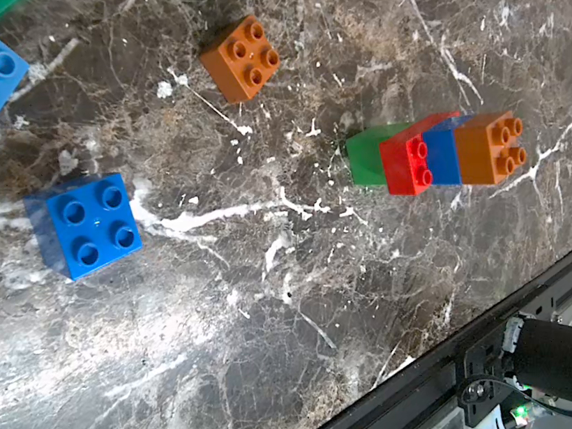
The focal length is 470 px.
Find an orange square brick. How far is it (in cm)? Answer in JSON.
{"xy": [238, 61], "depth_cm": 25.1}
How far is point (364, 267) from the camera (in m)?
0.346
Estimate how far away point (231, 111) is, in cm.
27.3
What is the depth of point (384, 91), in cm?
35.7
